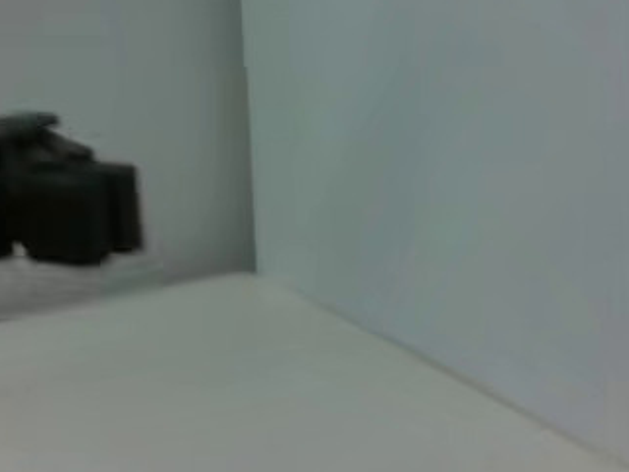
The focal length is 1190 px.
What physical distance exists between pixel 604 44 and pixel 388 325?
274 millimetres

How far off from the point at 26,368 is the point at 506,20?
1.212ft

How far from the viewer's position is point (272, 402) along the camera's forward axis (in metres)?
0.71

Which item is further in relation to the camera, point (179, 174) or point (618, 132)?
point (179, 174)

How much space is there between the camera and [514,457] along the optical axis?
2.111ft

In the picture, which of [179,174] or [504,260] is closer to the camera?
[504,260]

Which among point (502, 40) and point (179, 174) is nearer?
point (502, 40)

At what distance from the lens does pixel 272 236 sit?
0.89m

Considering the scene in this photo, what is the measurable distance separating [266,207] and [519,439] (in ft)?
0.99

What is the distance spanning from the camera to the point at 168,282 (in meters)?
0.91

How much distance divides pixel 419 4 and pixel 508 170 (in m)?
0.11

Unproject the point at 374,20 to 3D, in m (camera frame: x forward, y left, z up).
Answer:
(0.725, -0.037, 0.132)

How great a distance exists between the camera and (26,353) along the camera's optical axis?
0.78m

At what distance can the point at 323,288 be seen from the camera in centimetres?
84.5

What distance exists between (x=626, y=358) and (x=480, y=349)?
0.11 meters

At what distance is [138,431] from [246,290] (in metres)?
0.23

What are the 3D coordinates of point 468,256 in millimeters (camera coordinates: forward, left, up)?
(701, -89, -12)

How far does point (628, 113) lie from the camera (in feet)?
1.89

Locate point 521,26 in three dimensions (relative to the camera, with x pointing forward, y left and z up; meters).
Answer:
(0.620, -0.107, 0.109)

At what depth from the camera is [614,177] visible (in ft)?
1.95

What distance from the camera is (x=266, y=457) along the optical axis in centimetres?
64.1
